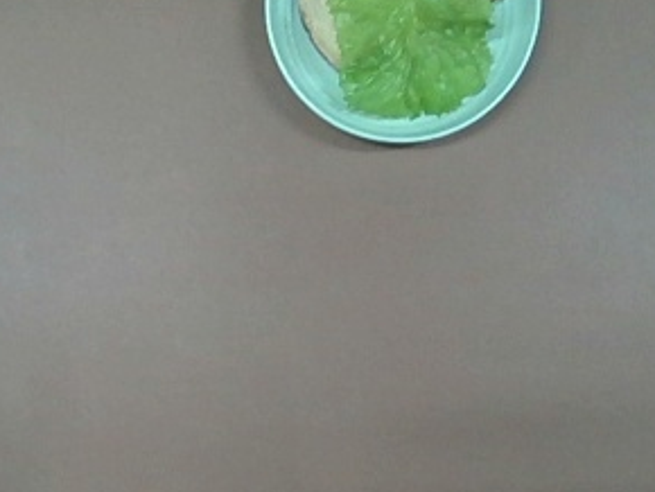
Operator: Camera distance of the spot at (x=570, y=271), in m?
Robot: 0.686 metres
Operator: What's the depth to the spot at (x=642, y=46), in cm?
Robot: 70.3 centimetres
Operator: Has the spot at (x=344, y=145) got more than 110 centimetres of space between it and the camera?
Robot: no
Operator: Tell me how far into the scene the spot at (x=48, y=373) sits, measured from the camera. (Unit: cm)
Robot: 65.3 centimetres
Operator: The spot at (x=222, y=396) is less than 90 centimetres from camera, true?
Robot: yes
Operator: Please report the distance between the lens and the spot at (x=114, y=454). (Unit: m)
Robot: 0.651 metres
